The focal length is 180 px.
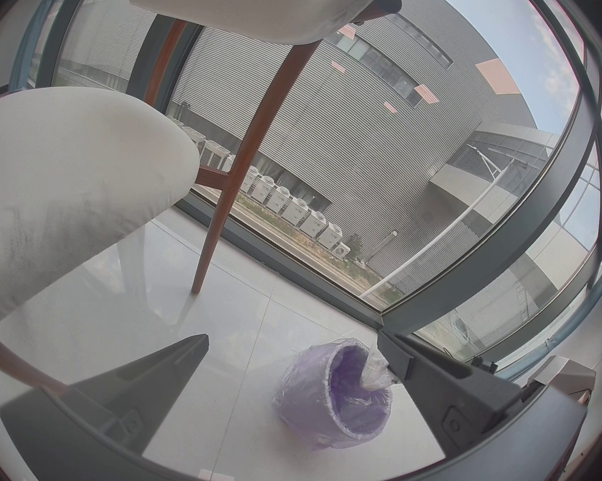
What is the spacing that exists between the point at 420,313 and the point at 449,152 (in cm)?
68.2

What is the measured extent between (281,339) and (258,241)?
1.248ft

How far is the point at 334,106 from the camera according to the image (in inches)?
19.05

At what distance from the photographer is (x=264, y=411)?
14.52 inches

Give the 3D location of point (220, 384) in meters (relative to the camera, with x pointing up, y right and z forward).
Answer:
(-0.366, -0.198, 0.360)

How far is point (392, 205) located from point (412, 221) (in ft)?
0.377

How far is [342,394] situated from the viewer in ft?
1.329

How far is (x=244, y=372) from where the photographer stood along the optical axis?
1.371 feet

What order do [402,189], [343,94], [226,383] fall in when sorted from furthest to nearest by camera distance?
[402,189] → [343,94] → [226,383]

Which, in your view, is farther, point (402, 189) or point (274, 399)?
point (402, 189)

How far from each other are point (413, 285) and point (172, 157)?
39.29 inches

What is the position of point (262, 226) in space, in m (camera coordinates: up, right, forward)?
(0.057, -0.156, 0.733)

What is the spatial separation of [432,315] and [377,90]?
890mm

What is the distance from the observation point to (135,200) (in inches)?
4.07

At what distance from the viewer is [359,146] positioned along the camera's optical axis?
541 millimetres

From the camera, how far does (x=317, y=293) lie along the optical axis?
2.552 feet

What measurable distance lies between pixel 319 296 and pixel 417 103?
80.7 centimetres

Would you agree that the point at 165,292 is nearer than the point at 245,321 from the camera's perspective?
Yes

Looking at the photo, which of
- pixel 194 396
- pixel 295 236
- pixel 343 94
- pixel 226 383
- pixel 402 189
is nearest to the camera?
pixel 194 396

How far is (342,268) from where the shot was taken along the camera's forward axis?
0.804 meters

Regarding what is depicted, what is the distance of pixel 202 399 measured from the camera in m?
0.310

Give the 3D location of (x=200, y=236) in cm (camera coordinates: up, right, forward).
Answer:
(1.7, -37.2, 62.4)

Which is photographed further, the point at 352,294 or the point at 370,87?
the point at 352,294
